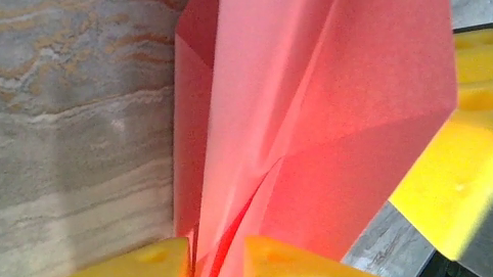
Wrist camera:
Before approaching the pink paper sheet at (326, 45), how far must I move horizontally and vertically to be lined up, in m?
0.028m right / 0.042m up
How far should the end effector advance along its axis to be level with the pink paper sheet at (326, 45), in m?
~0.030m
